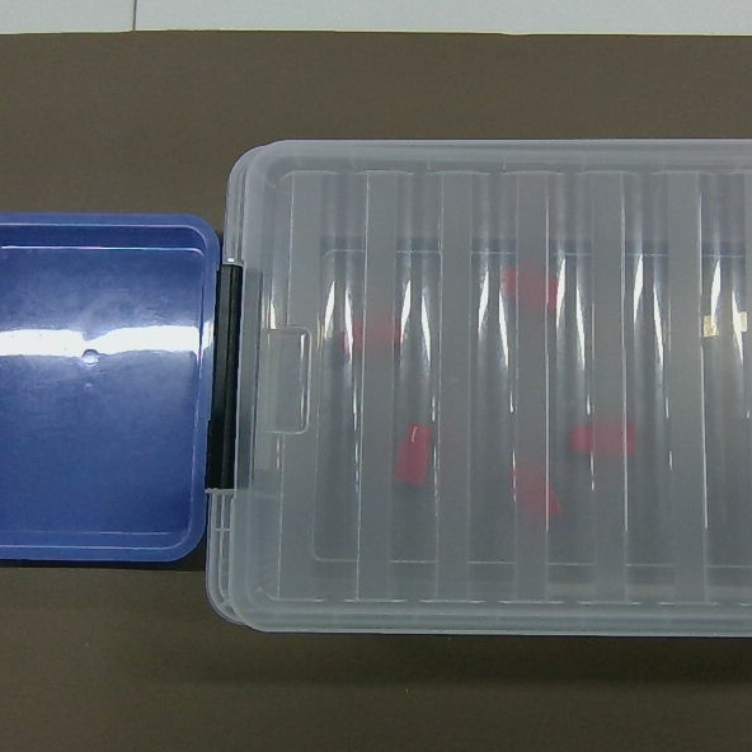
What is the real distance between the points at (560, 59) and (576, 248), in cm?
21.9
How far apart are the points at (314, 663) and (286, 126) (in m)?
0.536
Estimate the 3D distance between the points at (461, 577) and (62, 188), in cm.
58.2
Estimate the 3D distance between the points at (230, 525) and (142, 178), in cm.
41.5
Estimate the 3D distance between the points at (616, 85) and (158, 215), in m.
0.478
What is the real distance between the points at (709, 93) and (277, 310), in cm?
49.7
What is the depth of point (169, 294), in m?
0.868
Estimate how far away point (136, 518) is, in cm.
84.0
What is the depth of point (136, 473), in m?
0.842
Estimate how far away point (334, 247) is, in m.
0.833
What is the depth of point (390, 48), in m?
0.891
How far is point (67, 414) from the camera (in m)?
0.849
